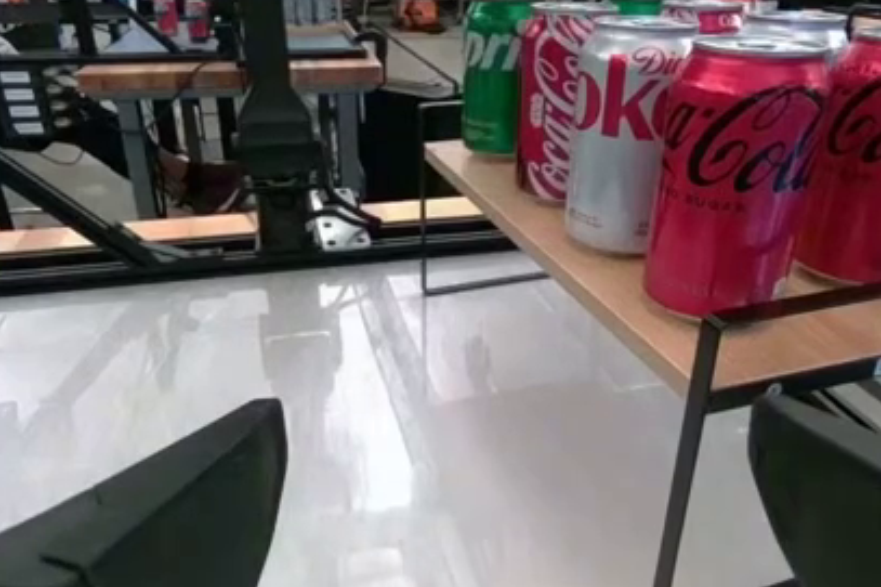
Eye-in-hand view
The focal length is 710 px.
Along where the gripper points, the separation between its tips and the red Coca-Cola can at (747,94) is 19 centimetres.
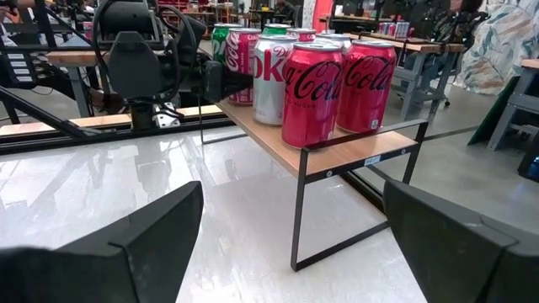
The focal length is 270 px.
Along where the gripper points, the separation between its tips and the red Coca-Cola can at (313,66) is 21 centimetres.
